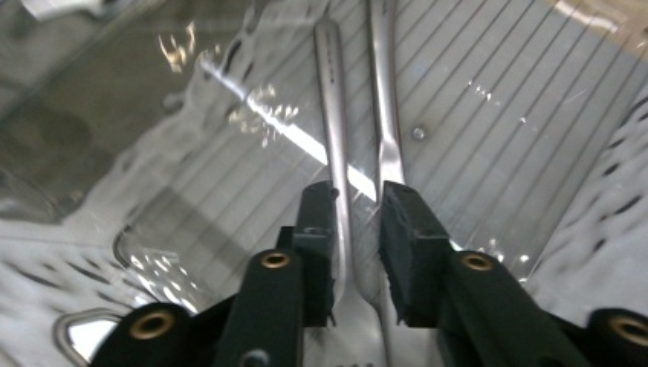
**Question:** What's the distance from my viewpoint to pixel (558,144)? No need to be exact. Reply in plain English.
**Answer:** The distance between the lens and pixel (558,144) is 6 in.

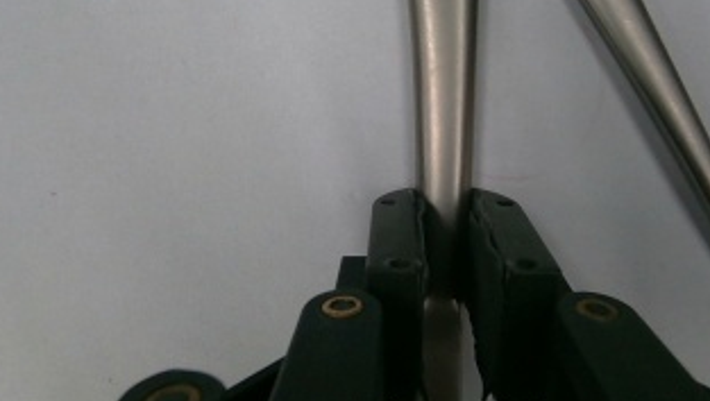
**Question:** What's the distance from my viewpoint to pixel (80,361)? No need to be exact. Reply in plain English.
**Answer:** The distance between the lens and pixel (80,361) is 5 in.

